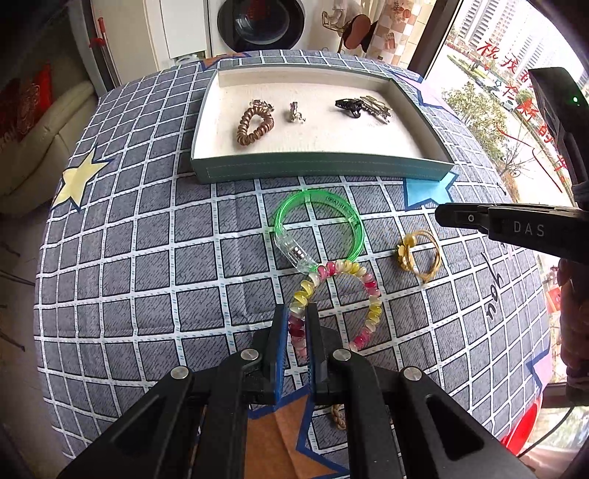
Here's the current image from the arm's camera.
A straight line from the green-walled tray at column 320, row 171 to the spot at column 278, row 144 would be 5.9 centimeters long.
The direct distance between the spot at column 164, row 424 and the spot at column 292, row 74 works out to 40.0 centimeters.
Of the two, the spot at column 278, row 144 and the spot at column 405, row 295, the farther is the spot at column 278, row 144.
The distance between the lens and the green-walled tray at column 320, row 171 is 21.3 centimeters.
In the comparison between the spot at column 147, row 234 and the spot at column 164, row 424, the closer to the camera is the spot at column 164, row 424.
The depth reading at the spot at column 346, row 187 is 21.9 centimeters.
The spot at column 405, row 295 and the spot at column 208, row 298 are 16.9 centimeters apart.
